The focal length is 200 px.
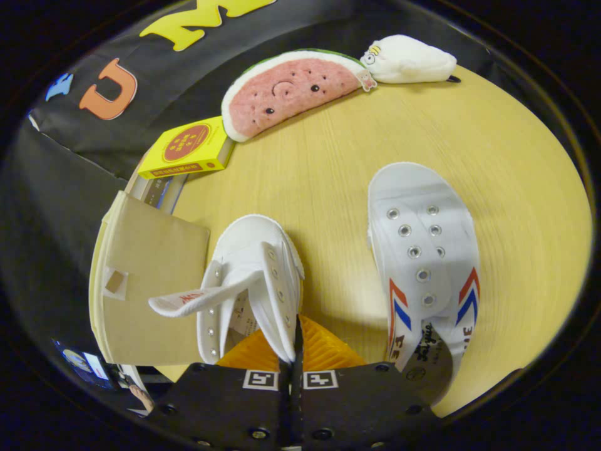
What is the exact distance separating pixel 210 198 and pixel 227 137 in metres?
0.159

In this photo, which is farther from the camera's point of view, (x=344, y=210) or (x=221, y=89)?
(x=221, y=89)

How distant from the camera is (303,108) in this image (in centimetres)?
30.0

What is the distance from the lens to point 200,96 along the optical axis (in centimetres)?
47.9

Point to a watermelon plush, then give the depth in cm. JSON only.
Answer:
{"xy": [290, 91], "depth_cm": 26.1}

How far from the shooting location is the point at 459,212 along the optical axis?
0.120 meters

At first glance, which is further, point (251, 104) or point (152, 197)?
point (152, 197)

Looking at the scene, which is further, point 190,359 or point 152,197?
point 152,197

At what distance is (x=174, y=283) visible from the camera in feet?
0.733

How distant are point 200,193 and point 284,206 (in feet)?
0.784

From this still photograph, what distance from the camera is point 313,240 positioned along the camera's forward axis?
21.1cm

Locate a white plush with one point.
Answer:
[412,59]

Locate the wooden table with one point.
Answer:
(516, 188)

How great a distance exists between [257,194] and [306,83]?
23.1 cm

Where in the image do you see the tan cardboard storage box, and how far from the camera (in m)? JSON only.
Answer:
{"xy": [153, 289], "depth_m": 0.190}

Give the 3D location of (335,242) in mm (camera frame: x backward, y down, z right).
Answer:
(-198, 19, 35)

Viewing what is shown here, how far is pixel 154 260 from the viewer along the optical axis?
203 millimetres

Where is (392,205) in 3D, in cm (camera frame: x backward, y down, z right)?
(-14.5, -1.8, 7.2)

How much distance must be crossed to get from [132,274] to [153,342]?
4.26 inches

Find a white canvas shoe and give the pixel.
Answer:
(256, 263)

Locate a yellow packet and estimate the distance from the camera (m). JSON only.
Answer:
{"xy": [187, 149], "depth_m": 0.373}

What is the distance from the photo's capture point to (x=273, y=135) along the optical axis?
345mm

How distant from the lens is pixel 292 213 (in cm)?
24.1
